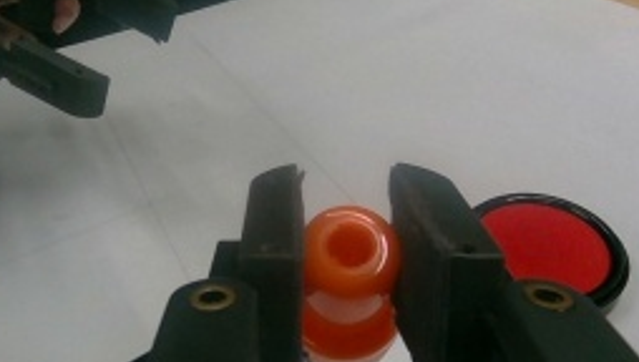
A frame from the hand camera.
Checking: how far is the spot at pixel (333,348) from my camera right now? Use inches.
Around 3.7 in.
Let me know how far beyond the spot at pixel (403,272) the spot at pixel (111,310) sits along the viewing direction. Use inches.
6.1 in more distance.
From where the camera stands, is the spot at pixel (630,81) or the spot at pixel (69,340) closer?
Pretty sure it's the spot at pixel (69,340).
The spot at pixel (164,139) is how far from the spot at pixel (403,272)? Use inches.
11.2 in or so.
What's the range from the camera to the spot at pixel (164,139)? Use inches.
Estimated at 13.7 in.
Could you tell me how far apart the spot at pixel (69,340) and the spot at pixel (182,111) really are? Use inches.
Around 7.1 in.
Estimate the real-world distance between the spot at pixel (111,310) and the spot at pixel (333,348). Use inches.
The distance is about 7.1 in.
